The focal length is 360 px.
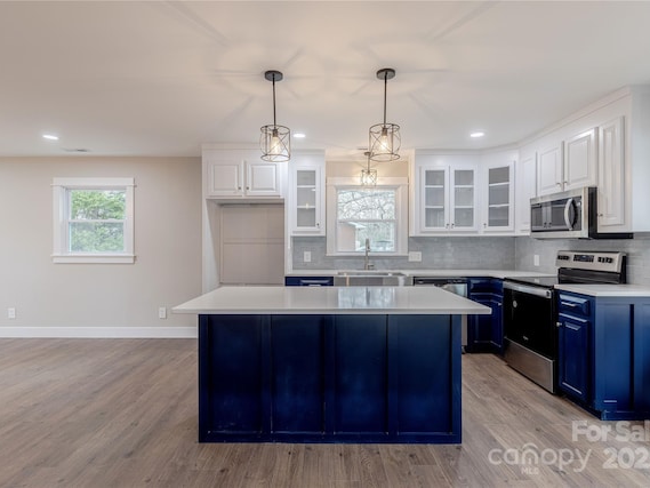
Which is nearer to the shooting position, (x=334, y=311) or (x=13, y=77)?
(x=334, y=311)

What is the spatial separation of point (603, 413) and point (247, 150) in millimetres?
4047

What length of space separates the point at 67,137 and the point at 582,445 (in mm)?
5320

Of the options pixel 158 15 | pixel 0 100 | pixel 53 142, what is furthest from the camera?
pixel 53 142

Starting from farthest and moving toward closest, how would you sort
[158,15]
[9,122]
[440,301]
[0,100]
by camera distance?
1. [9,122]
2. [0,100]
3. [440,301]
4. [158,15]

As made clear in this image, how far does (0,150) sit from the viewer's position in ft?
14.7

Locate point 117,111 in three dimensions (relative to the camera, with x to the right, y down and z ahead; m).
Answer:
(-1.83, -1.16, 3.19)

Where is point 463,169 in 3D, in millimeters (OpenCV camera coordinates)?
(1718, -923, 4518)

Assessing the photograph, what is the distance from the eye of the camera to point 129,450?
2.25 meters

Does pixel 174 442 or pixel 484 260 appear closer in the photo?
pixel 174 442

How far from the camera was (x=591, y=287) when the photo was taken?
9.26ft

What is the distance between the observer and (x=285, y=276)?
4343mm

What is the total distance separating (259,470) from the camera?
6.71 ft

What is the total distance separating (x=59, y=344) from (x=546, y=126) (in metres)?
6.08

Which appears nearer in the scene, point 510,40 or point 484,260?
point 510,40

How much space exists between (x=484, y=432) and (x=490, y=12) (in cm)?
252

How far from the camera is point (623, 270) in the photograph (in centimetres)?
302

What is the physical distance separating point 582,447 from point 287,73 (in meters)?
3.06

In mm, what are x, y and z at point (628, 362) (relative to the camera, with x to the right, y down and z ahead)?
(2174, 850, 2603)

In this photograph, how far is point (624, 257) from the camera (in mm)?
3022

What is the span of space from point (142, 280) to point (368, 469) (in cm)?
398

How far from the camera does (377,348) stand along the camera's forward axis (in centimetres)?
232

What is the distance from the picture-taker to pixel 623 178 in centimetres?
275
